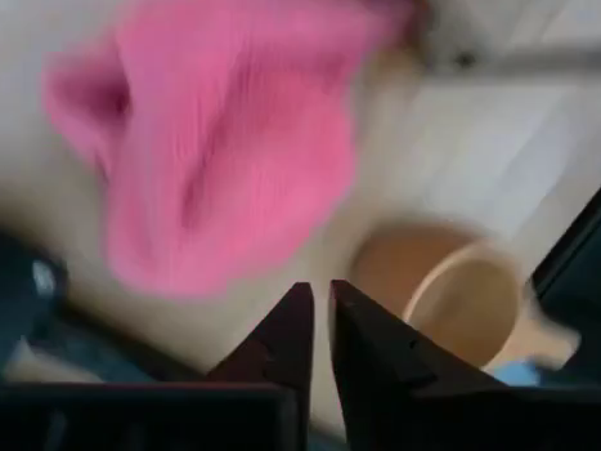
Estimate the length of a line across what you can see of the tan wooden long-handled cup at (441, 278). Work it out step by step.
Physical size ~ 15.9 cm
Opposite edges: (375, 233), (564, 363)
Size in the image = sqrt((564 - 375)**2 + (363 - 233)**2) = 229 px
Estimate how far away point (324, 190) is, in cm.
19.6
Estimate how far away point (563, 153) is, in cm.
31.3
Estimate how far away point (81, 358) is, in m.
0.216
